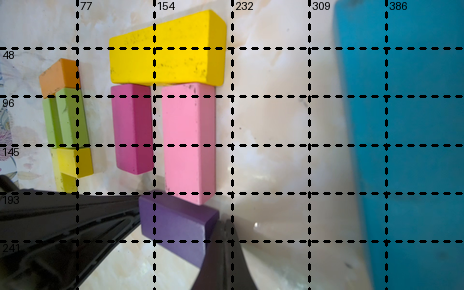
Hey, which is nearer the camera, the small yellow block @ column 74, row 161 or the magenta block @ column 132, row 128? the magenta block
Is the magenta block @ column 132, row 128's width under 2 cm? nope
